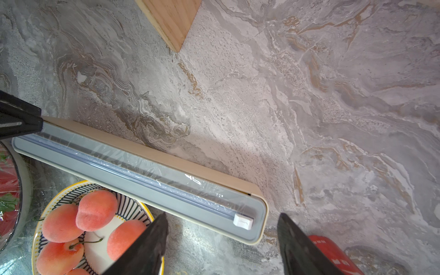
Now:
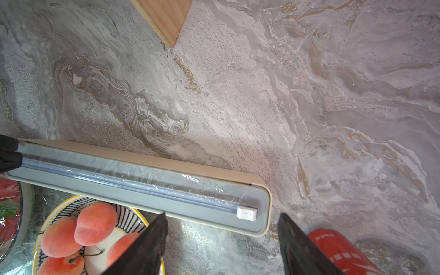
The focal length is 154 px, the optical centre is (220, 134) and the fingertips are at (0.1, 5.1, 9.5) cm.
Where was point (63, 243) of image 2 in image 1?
[64, 228]
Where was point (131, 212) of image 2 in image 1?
[132, 200]
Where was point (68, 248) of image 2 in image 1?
[69, 233]
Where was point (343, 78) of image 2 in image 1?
[340, 92]
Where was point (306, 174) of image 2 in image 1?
[301, 182]
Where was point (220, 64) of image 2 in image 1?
[223, 71]
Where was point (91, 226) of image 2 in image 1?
[92, 211]
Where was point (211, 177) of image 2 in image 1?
[213, 182]
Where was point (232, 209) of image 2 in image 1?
[229, 216]
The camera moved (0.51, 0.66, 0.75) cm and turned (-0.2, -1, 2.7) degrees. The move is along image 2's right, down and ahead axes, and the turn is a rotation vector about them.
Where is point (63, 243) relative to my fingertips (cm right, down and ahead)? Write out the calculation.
Same point in image 1: (64, 228)
Lens distortion: small, but non-square pixels can throw off triangulation
Estimated depth ≈ 20.7 cm
Right of the camera ≈ -21.1 cm
Down from the camera ≈ 13.6 cm
Offset = (right, down, depth) - fingertips = (-21.1, 13.6, 20.7) - (0.1, 5.1, 9.5) = (-21.2, 8.5, 11.2) cm
Is that point where the fingertips would close? no
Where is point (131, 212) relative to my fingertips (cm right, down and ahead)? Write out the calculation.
Same point in image 1: (132, 200)
Lens distortion: small
Corrected for the turn = (132, 200) rotated by (0.2, 1, -2.7) degrees = (139, 203)
Shift in y = 203 - 212 = -9 px, too small to triangulate
Estimated depth ≈ 23.7 cm
Right of the camera ≈ -13.6 cm
Down from the camera ≈ 11.1 cm
Offset = (right, down, depth) - fingertips = (-13.6, 11.1, 23.7) - (0.1, 5.1, 9.5) = (-13.7, 6.0, 14.2) cm
Is that point where the fingertips would close? no
